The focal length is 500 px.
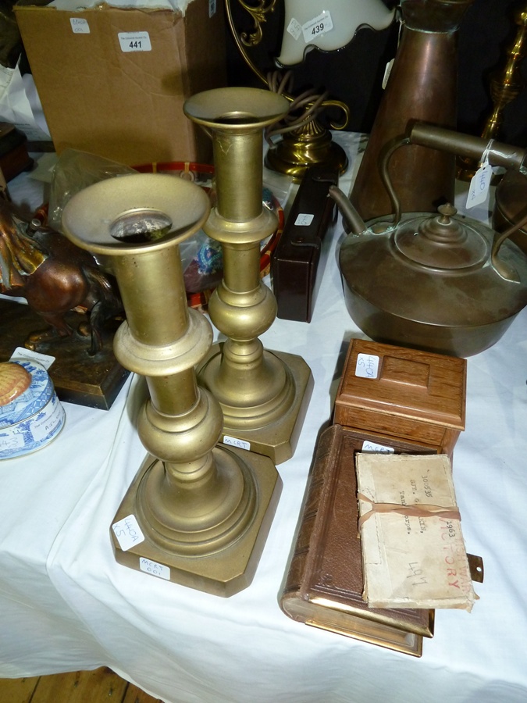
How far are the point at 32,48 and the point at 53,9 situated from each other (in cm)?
11

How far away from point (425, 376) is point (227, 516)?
30 cm

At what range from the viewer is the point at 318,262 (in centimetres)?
88

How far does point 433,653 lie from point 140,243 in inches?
20.2

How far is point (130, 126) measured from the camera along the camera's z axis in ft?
3.66

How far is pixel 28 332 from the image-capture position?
81 centimetres

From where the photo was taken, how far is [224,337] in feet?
2.87

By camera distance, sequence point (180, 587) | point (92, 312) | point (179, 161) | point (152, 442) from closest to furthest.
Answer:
point (152, 442) < point (180, 587) < point (92, 312) < point (179, 161)

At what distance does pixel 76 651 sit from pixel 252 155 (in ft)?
2.71

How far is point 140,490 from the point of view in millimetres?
621

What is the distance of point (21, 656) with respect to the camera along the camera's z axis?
85 cm

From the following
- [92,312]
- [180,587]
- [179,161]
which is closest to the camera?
[180,587]

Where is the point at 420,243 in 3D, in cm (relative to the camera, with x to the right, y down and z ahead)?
(23, -16, 74)

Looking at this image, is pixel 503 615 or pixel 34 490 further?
pixel 34 490

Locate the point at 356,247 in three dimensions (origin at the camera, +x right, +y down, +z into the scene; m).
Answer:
(0.15, -0.17, 0.79)

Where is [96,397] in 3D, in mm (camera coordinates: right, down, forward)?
(-253, 69, 751)

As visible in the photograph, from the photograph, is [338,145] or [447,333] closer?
[447,333]

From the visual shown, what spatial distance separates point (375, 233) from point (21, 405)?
58 cm

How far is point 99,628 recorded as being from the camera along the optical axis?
2.24 feet

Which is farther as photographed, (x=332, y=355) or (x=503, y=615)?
(x=332, y=355)

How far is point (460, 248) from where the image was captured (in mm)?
726

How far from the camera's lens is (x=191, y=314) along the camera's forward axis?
0.44 meters

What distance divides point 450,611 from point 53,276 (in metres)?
0.65
